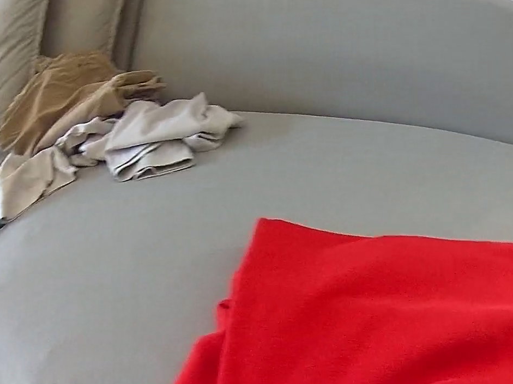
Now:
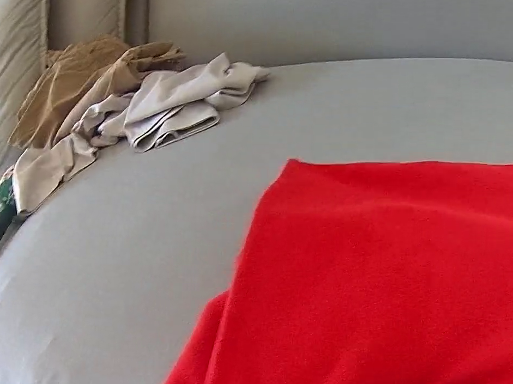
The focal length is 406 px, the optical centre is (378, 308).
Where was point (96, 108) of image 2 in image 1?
[81, 128]
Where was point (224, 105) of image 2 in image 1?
[200, 148]
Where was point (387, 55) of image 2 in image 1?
[350, 115]
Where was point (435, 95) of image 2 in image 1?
[390, 164]
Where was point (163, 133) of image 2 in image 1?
[142, 167]
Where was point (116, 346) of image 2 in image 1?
[110, 366]
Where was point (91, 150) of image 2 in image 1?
[72, 169]
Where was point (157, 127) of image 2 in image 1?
[137, 159]
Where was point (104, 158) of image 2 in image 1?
[84, 180]
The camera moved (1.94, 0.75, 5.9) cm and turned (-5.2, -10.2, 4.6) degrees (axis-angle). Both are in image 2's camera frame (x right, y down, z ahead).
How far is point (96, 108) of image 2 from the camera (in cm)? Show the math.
Match in image 1: (81, 128)
Lens distortion: too large to triangulate
Depth by eye ≈ 38.7 cm
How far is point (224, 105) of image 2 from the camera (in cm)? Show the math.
Match in image 1: (200, 148)
Lens distortion: too large to triangulate
Depth by eye ≈ 41.2 cm
